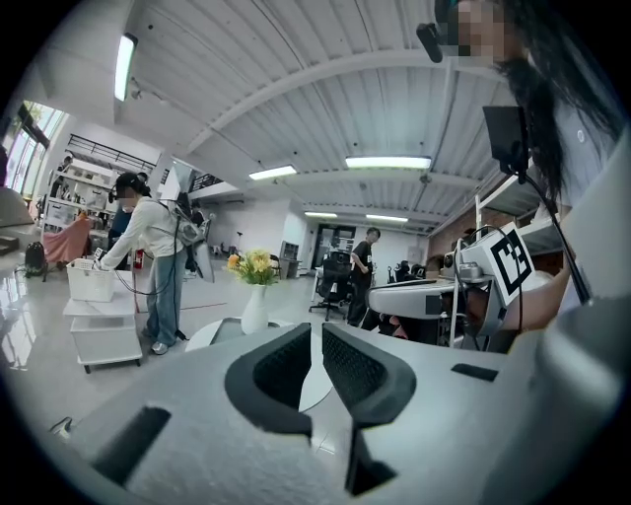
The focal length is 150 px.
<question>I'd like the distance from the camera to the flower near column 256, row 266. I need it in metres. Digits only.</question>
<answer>0.473</answer>
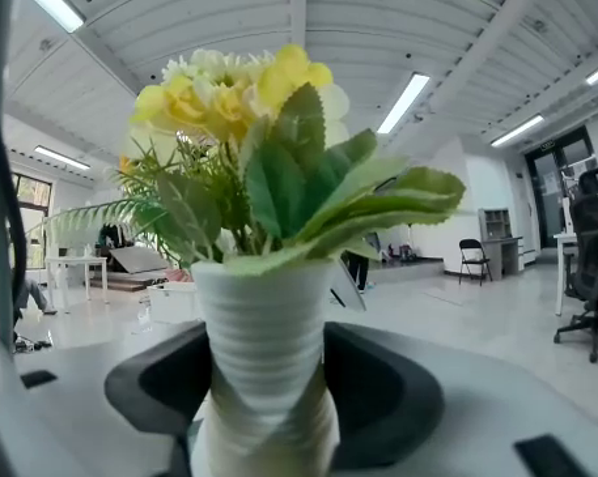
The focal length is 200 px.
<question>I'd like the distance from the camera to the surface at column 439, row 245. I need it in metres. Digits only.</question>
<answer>4.226</answer>
